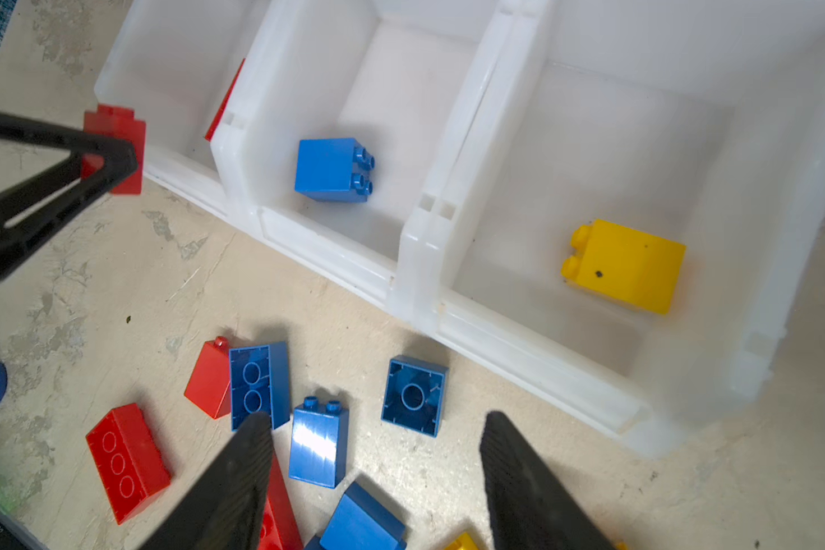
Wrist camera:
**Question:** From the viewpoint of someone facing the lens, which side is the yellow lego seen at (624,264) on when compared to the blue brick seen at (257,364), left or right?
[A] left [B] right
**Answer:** [A]

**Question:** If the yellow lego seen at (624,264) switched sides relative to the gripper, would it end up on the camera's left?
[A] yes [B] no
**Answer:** [A]

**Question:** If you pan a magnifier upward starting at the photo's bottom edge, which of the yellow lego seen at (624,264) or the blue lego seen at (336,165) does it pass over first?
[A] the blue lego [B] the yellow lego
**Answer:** [B]

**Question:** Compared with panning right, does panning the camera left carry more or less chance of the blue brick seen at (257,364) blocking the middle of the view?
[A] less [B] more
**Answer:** [B]

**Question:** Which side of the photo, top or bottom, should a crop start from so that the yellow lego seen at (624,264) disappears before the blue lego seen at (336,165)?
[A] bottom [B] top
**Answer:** [A]

